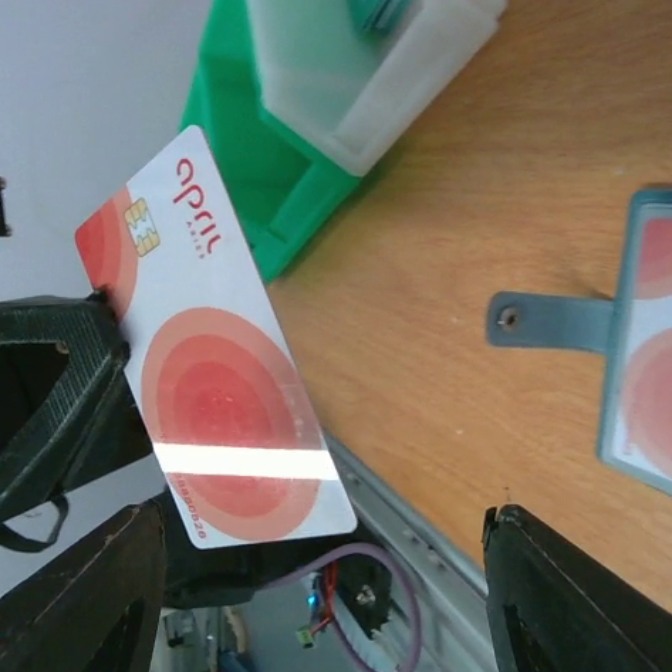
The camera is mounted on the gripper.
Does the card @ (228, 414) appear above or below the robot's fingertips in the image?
Above
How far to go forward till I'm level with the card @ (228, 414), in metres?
Approximately 0.029m
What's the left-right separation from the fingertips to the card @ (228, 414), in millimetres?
Left 21mm
